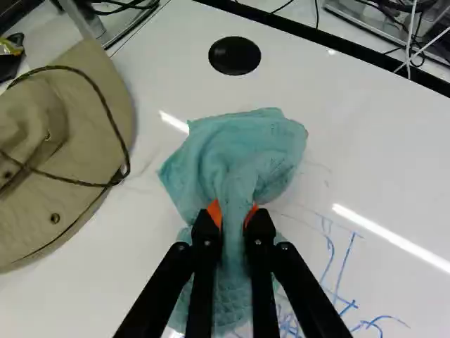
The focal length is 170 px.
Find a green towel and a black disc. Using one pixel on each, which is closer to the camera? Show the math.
Green towel: pixel (242, 151), depth ≈ 15.0 cm
Black disc: pixel (235, 55), depth ≈ 28.5 cm
Comparison: 15.0 < 28.5
Answer: green towel
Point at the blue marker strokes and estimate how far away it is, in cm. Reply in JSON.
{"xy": [341, 271], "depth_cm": 18.7}
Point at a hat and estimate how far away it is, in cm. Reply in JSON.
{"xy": [63, 134], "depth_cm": 20.7}
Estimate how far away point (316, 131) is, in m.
0.242
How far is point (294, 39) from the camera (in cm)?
29.7
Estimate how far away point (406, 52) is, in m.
0.266
